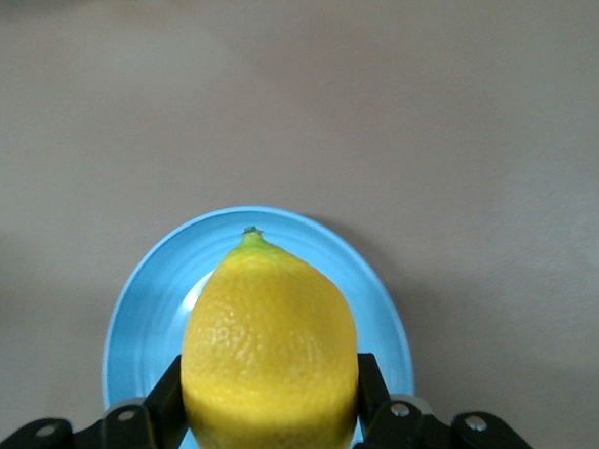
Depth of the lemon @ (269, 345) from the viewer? Approximately 11.6 cm.
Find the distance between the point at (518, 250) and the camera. Approximately 21.1 cm.
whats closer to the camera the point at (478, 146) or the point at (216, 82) The point at (478, 146).
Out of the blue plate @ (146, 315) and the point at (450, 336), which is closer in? The point at (450, 336).
